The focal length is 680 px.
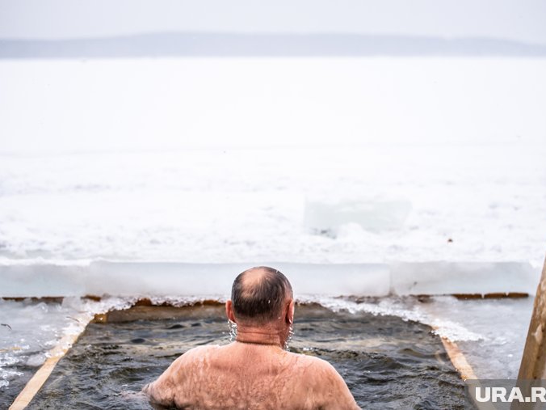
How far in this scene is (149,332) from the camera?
4123 mm

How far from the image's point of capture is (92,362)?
3.56 m

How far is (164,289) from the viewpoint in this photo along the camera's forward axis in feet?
15.8

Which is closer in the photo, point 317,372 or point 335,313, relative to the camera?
point 317,372

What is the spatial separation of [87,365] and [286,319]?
1634 millimetres

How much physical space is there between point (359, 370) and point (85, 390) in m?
1.36

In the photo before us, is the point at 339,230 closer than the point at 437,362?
No

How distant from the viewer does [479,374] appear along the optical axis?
11.4 feet

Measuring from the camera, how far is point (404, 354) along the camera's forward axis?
3.76m

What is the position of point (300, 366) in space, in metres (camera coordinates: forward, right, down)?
(2.26, 0.09, 0.54)

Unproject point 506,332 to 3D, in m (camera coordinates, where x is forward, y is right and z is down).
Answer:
(4.13, 1.41, 0.77)

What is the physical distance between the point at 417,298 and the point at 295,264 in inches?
35.8

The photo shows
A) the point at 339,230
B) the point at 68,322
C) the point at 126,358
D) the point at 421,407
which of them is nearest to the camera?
the point at 421,407

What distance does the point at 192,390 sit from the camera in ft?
7.71

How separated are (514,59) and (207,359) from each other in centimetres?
2758

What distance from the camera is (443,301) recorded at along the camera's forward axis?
4799 mm

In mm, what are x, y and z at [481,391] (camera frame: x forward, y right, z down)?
(3168, 968, 865)

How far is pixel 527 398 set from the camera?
240cm

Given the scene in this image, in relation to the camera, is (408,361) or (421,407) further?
(408,361)

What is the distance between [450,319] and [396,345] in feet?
2.18

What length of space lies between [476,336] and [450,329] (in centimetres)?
17

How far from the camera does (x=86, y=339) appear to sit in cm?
397

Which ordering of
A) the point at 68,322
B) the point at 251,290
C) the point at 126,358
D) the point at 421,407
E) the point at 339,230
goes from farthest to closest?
1. the point at 339,230
2. the point at 68,322
3. the point at 126,358
4. the point at 421,407
5. the point at 251,290
